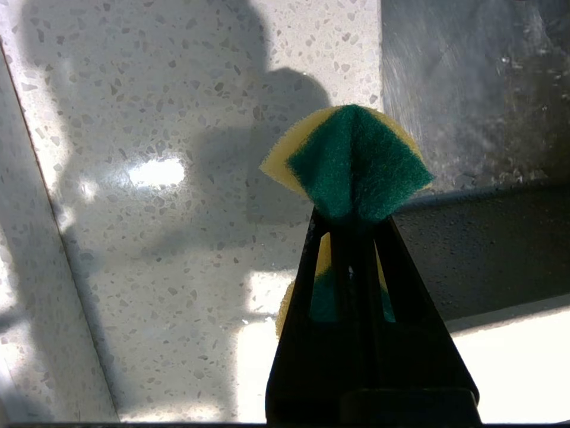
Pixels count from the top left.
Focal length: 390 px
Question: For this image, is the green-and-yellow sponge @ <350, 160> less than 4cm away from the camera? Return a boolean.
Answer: false

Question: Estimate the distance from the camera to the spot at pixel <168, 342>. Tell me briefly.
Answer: The depth is 20.1cm.

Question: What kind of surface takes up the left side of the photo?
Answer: A pale, speckled countertop

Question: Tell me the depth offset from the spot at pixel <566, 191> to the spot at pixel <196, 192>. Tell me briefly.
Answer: Roughly -24.7cm.

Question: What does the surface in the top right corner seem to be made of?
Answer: Scuffed metal, by the look of it

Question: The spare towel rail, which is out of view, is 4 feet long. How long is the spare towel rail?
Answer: The spare towel rail is 4 feet long.

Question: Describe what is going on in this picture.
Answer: A black gripper is holding a green and yellow sponge, which is pinched so that it fans out at the top. Below it is a light speckled counter with shadows and bright patches of light, and there is a dark grey area on the right.

